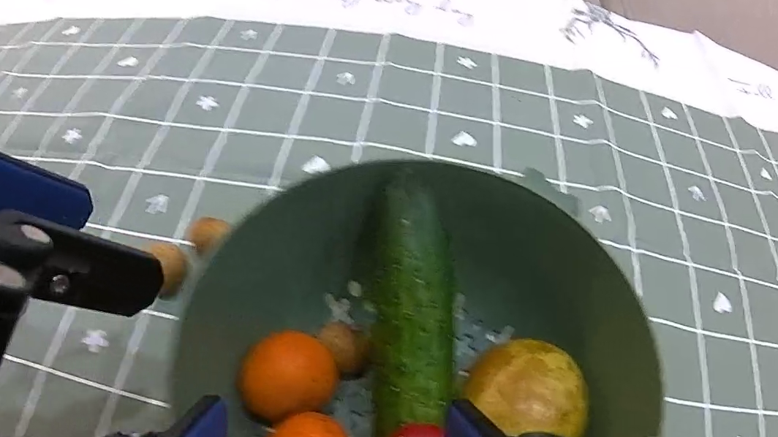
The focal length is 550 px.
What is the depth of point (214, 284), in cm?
22.3
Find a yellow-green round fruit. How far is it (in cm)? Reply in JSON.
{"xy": [526, 384], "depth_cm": 21.2}
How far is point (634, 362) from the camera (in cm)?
20.7
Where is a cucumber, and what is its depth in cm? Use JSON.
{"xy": [412, 291], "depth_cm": 22.8}
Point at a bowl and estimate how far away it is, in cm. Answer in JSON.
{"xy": [294, 265], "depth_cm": 26.2}
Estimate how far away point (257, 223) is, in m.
0.234
